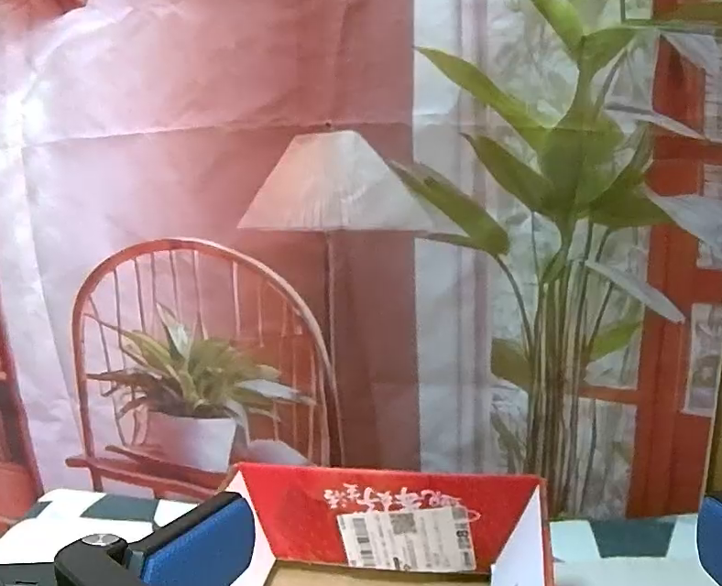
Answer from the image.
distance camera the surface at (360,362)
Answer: Around 0.886 m.
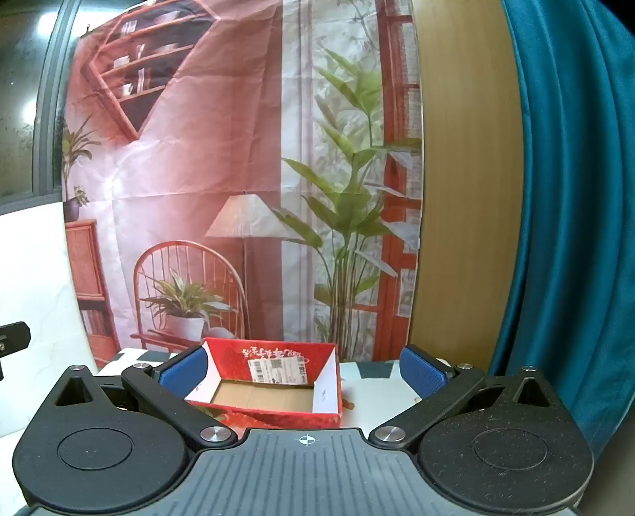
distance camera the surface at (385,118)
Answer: Around 0.702 m.
